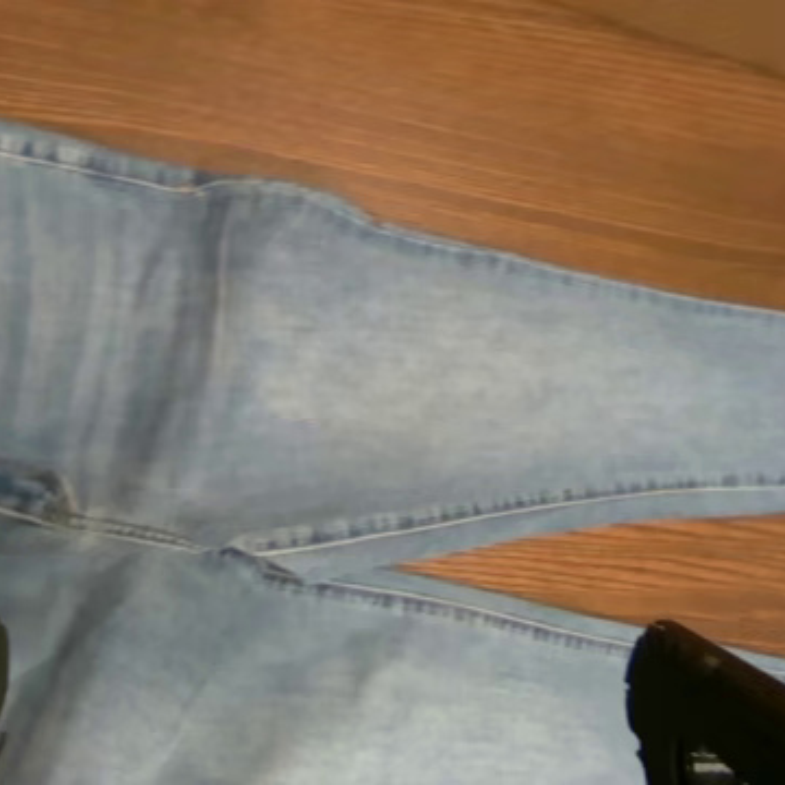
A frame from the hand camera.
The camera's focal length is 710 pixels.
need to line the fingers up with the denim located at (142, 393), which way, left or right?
left
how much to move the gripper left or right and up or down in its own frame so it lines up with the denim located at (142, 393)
left 0.106 m and down 0.113 m
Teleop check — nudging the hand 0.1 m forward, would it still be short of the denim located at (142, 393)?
yes
